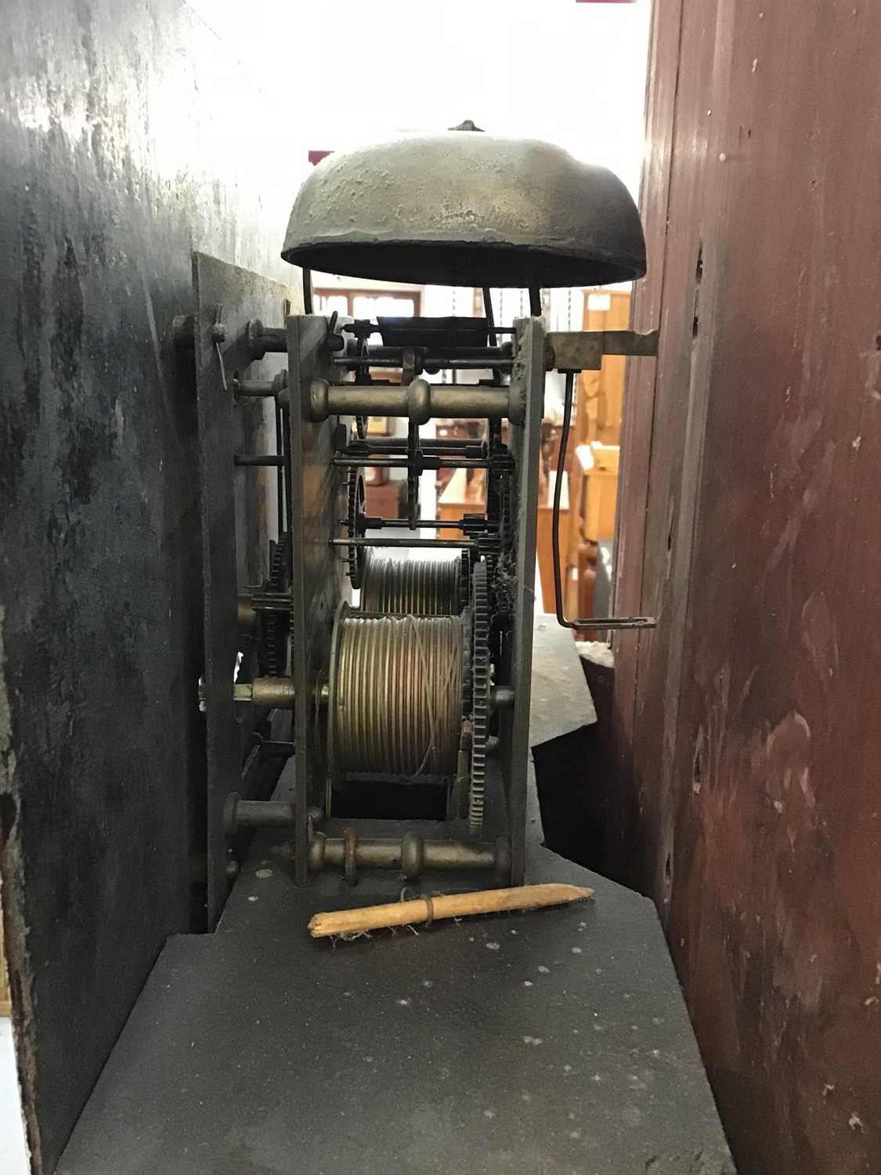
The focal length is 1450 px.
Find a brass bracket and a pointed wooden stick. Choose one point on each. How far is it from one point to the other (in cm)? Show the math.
Brass bracket: pixel (593, 347), depth ≈ 44.2 cm
Pointed wooden stick: pixel (443, 909), depth ≈ 44.1 cm
Difference in the image plane ≈ 17.8 cm
Depth difference = 44.2 - 44.1 = 0.1 cm
Straight-line distance = √(difference in the image plane² + depth difference²) = √(17.8² + 0.1²) = 17.8 cm
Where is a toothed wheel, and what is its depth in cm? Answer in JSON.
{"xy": [479, 695], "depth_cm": 45.0}
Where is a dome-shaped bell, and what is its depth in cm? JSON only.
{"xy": [465, 215], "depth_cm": 40.2}
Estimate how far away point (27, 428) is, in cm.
33.7
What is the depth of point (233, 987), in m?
0.41
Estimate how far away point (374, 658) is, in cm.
47.1
